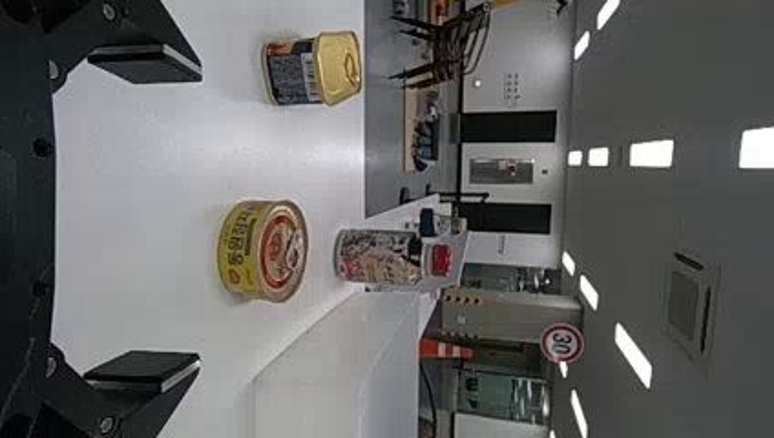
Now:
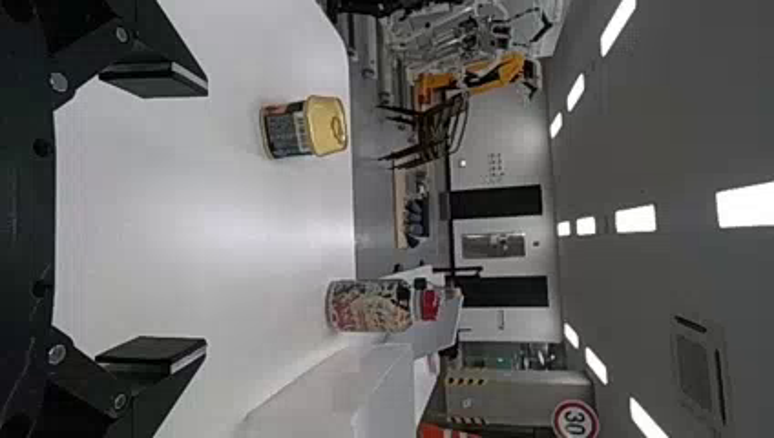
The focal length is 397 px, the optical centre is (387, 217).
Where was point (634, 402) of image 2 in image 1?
[620, 328]
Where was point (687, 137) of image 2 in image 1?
[725, 67]
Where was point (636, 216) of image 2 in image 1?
[652, 150]
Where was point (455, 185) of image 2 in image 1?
[467, 106]
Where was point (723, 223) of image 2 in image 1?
[744, 164]
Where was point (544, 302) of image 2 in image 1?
[546, 229]
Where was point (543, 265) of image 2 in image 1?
[549, 193]
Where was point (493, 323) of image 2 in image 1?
[494, 247]
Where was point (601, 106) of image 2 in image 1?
[635, 26]
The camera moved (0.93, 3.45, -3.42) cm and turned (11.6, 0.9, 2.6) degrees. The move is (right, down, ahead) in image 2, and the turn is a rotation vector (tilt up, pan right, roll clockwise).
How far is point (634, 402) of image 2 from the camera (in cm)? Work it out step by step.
Same point in image 1: (620, 328)
Lens distortion: small
With the camera's turn undone = (620, 328) rotated by (-11.6, -0.9, -2.6) degrees = (637, 408)
Shift in y = 408 - 402 = 6 px, too small to triangulate
Estimated depth ≈ 503.3 cm
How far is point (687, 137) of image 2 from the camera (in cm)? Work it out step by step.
Same point in image 1: (725, 67)
Lens distortion: small
With the camera's turn undone = (725, 67) rotated by (-11.6, -0.9, -2.6) degrees = (691, 141)
Shift in x = 691 - 687 = 4 px, too small to triangulate
Estimated depth ≈ 354.7 cm
